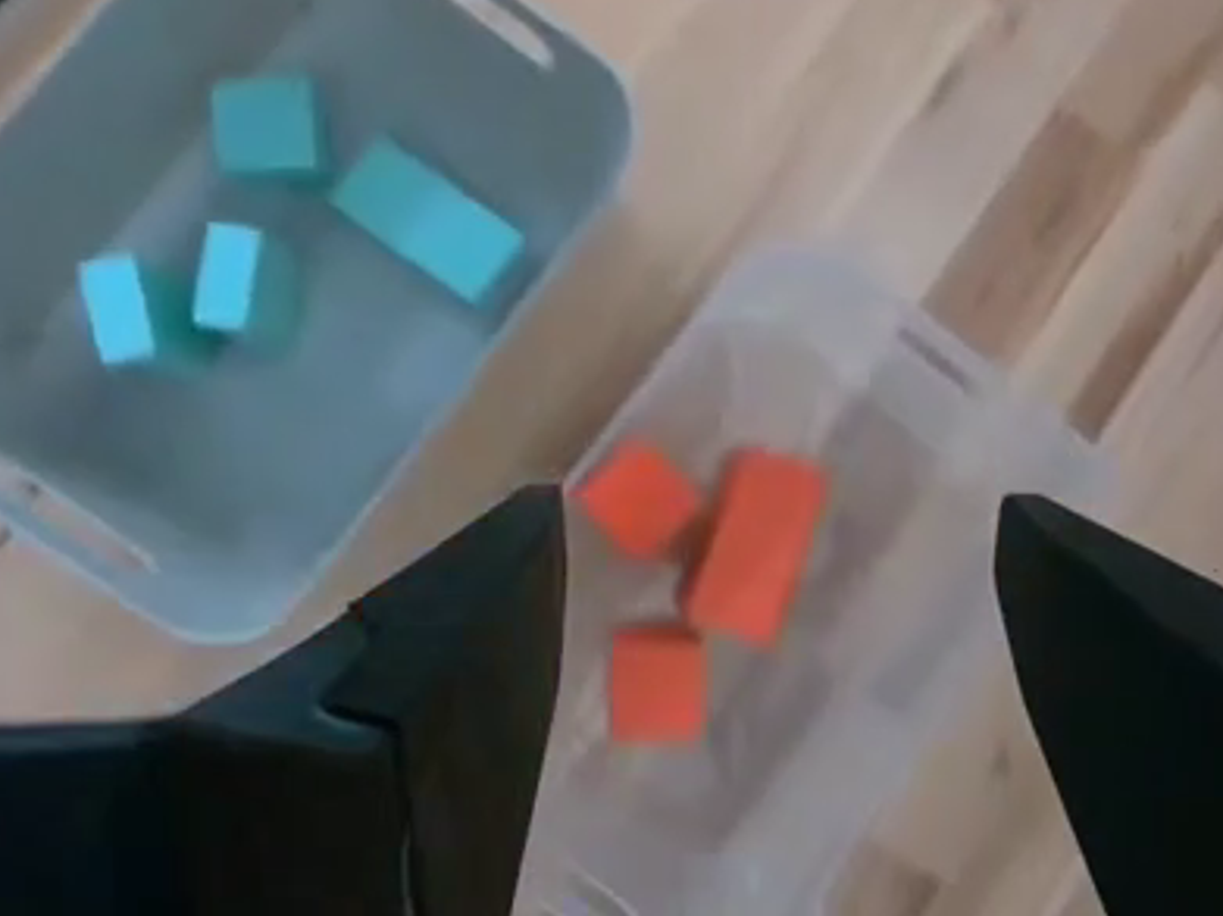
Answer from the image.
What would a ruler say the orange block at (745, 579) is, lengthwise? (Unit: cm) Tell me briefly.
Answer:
That's around 6 cm.
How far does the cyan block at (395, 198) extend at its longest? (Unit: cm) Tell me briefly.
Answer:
Estimated 6 cm.
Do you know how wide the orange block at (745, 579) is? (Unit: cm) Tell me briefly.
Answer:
About 3 cm.
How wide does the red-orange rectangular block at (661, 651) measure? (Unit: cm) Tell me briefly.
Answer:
It measures about 3 cm.
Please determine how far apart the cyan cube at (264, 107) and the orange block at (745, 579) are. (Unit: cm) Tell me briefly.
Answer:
approx 22 cm
